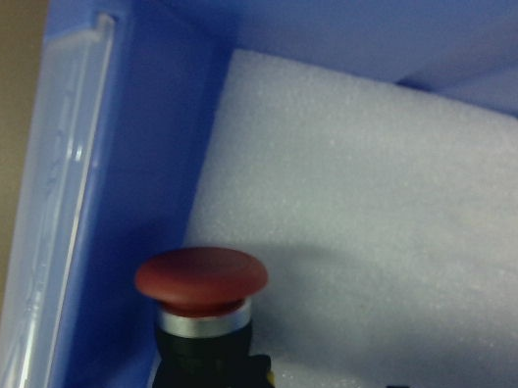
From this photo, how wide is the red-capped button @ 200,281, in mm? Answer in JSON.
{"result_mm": 37}
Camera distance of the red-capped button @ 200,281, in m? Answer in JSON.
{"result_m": 0.123}
